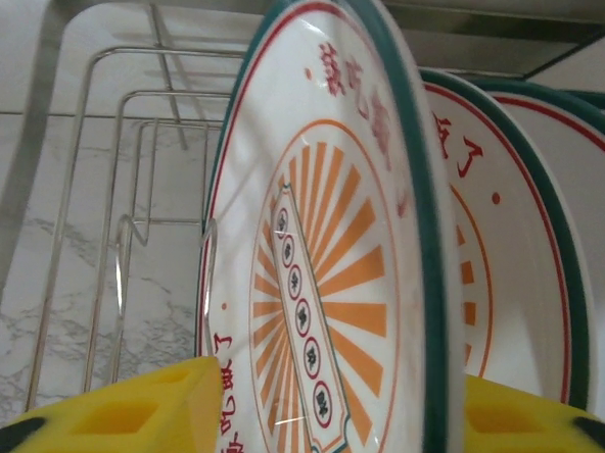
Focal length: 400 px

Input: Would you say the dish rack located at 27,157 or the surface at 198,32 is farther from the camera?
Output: The surface at 198,32.
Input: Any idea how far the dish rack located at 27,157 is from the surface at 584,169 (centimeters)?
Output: Around 18.7 cm.
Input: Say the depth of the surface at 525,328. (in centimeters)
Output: Around 9.8 cm.
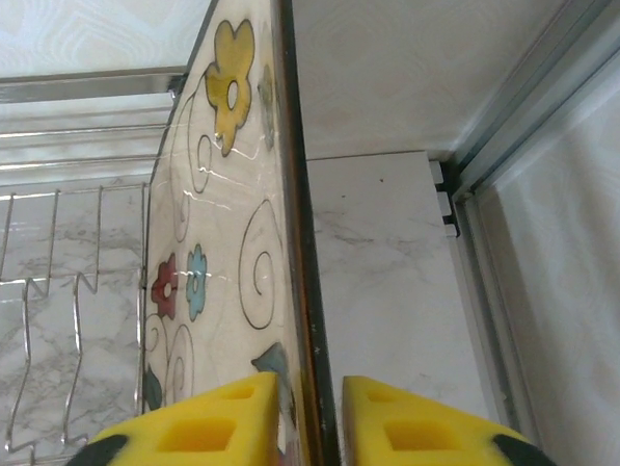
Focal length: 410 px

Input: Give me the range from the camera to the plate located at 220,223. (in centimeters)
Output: Around 16.2 cm.
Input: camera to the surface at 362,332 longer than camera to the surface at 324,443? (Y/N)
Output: Y.
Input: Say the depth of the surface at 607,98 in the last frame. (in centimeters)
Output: Around 23.4 cm.
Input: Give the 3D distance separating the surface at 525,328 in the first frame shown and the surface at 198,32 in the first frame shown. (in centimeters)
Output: Around 18.7 cm.
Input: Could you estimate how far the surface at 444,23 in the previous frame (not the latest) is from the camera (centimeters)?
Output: Around 19.2 cm.
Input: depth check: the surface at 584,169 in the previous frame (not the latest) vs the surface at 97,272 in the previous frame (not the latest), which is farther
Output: The surface at 97,272 in the previous frame (not the latest).
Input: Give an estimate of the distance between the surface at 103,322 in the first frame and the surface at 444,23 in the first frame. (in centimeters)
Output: Around 24.4 cm.
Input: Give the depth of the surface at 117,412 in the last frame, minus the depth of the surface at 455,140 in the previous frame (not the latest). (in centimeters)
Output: 14.2 cm.
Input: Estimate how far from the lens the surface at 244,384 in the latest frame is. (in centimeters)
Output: Around 8.3 cm.
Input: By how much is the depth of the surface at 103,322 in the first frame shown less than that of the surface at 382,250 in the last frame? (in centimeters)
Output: 7.9 cm.
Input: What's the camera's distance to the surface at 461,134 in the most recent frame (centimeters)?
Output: Around 33.0 cm.
